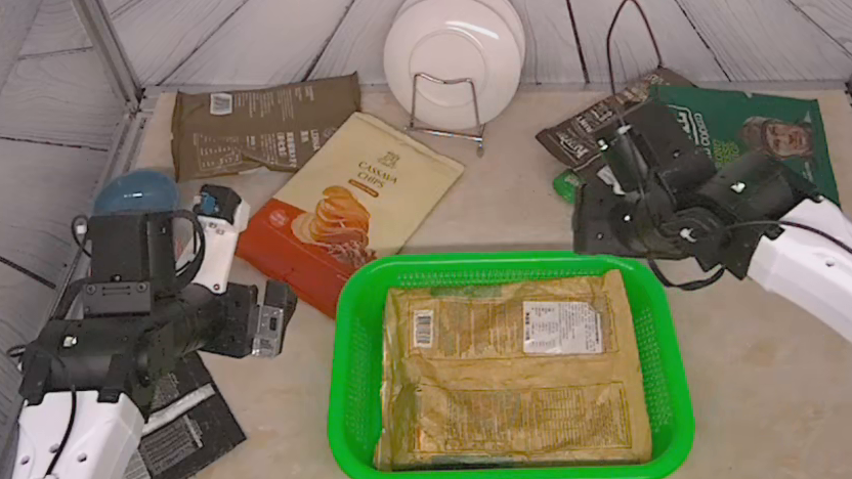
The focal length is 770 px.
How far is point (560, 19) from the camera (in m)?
1.164
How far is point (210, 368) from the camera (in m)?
0.933
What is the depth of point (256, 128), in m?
1.175
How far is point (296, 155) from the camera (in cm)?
113.0
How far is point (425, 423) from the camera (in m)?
0.838
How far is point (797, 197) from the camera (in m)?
0.541
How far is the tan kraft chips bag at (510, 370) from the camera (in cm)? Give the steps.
Physical span ~ 29.8 cm
Edges: (379, 374), (642, 366)
Span in the image = sqrt((642 - 379)**2 + (374 - 366)**2) = 263 px
Depth = focal length * physical span / span in the image = 770 * 29.8 / 263 = 87.2 cm
